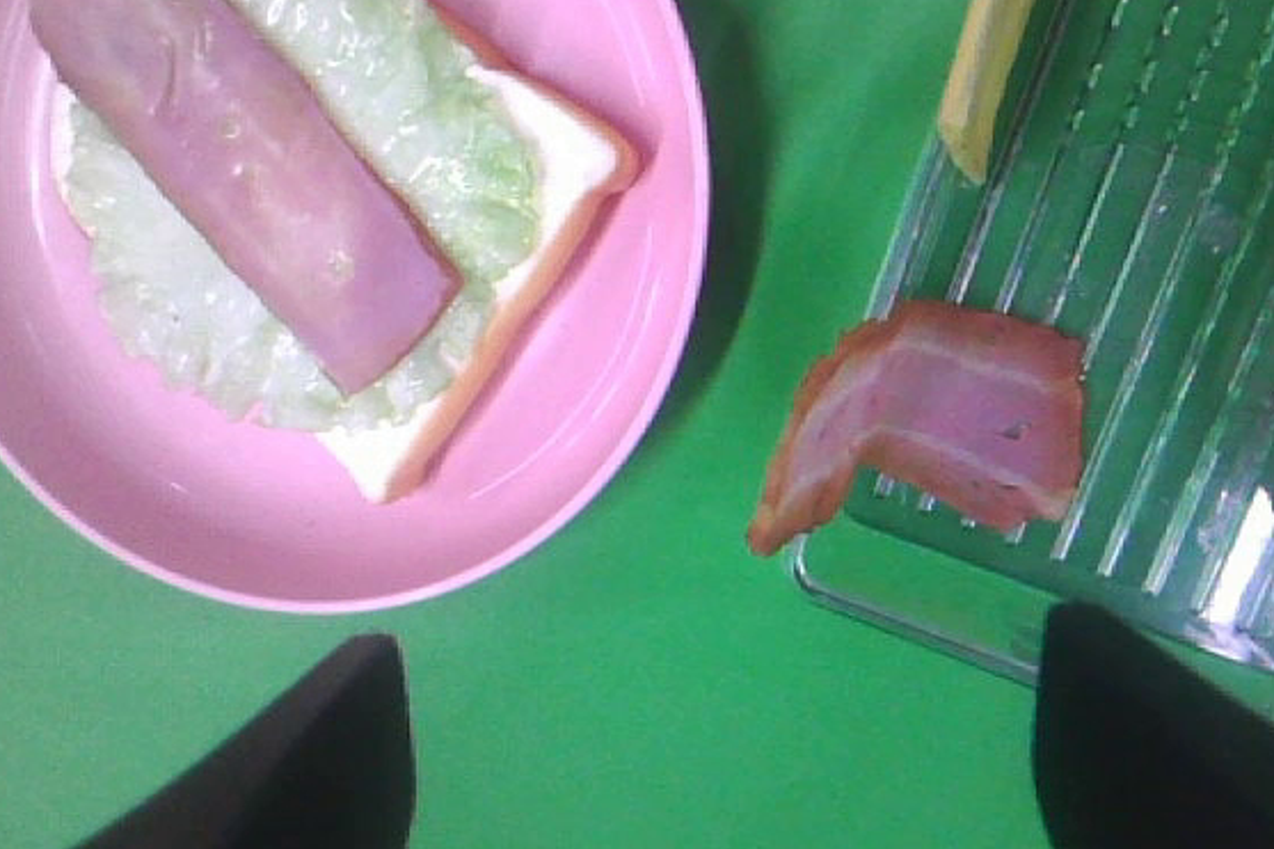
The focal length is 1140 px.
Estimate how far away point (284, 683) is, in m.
0.32
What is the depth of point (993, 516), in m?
0.27
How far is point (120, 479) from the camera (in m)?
0.30
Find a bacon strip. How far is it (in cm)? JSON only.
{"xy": [223, 124], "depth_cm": 26.9}
